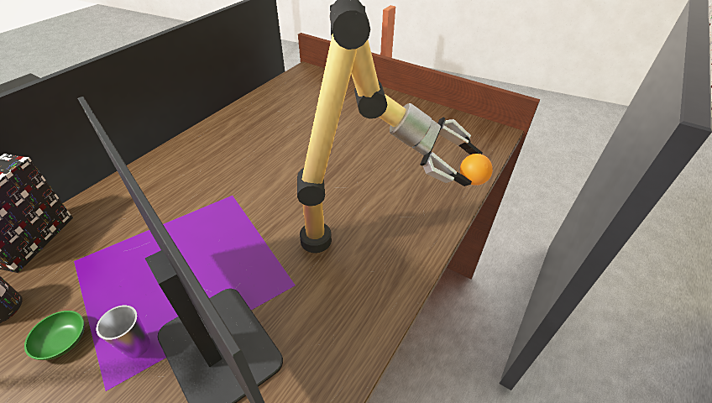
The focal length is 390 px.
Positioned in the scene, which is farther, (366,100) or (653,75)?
(653,75)

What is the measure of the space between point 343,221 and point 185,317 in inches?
18.57

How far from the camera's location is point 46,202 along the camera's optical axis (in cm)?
90.6

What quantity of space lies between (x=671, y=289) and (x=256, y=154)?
1993 millimetres

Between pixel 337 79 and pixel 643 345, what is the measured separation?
1.797 metres

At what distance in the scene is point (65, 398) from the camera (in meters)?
0.681

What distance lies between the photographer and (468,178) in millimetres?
807

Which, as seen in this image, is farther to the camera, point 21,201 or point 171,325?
point 21,201

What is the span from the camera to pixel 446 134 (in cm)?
81.5

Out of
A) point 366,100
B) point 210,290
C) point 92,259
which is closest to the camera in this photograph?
point 366,100

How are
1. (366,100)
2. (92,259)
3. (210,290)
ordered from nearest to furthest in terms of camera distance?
(366,100) → (210,290) → (92,259)

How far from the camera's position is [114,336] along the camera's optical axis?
716mm

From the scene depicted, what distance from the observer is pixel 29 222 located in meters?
0.874

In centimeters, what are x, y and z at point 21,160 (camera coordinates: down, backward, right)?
(-8.8, -84.0, -72.2)

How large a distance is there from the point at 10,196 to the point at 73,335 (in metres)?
0.331

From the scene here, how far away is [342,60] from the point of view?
606 millimetres

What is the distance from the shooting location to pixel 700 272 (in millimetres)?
1915

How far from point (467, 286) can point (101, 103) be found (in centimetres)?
160.7

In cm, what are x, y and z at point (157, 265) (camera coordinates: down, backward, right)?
(9.0, -54.3, -27.7)

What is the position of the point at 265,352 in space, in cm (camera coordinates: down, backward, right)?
(28.3, -73.3, -17.0)

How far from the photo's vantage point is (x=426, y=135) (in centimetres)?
77.4

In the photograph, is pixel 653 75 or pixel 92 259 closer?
pixel 92 259

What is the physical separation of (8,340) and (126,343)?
278 mm
